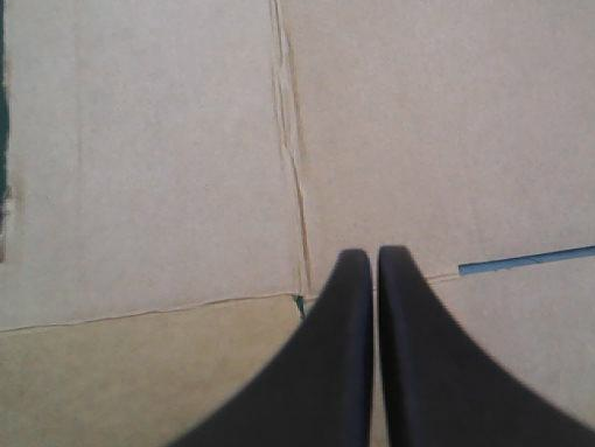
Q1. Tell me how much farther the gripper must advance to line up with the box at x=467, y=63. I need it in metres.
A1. ~0.15 m

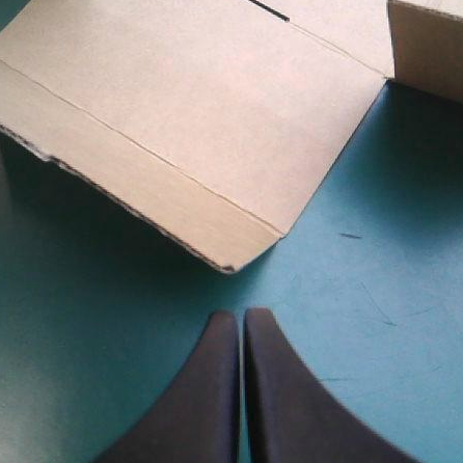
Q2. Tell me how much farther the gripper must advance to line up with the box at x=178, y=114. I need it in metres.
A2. ~0.16 m

